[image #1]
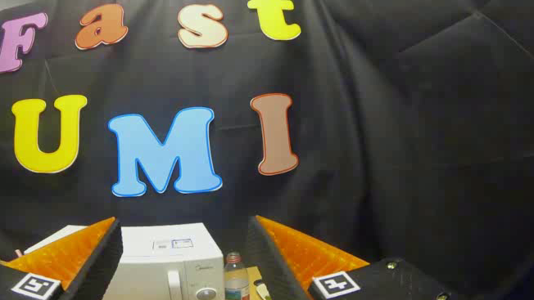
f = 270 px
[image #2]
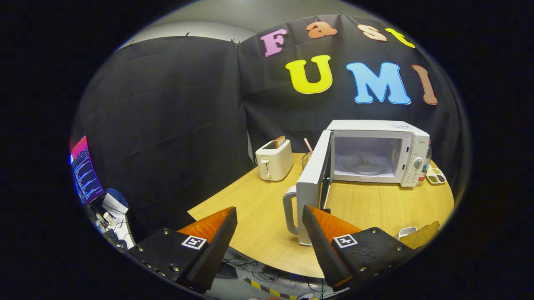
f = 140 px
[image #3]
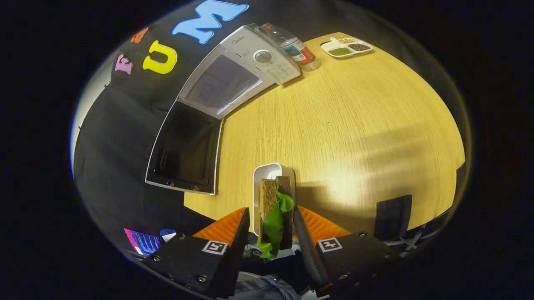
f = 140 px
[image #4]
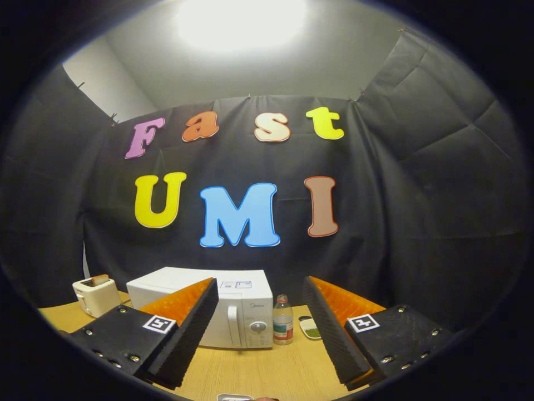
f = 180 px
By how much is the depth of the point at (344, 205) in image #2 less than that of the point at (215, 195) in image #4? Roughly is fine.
42 cm

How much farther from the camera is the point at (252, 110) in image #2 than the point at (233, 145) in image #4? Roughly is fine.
16 cm

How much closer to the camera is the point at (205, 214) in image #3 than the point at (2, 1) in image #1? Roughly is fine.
52 cm

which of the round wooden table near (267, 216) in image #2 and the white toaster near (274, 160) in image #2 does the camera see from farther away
the white toaster

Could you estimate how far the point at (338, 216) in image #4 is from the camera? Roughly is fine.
approx. 77 cm

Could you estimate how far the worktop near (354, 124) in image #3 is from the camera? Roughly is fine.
approx. 22 cm

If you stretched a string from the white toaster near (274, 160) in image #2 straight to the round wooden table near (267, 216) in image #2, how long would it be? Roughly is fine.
approx. 27 cm

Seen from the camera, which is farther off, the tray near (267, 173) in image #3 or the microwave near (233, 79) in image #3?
the microwave

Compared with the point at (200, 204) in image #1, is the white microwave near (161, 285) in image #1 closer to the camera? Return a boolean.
true

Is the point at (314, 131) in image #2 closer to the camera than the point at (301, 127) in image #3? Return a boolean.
false

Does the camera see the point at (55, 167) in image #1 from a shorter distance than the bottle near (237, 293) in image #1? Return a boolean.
false

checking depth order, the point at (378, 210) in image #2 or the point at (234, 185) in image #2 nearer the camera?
the point at (378, 210) in image #2

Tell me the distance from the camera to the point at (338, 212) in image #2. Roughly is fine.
approx. 35 cm

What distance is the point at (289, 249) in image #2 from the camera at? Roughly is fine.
approx. 28 cm

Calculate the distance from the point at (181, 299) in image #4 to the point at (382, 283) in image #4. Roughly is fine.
approx. 83 cm

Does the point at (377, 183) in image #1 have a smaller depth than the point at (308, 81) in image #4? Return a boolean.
true

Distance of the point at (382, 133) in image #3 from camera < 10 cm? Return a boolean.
false

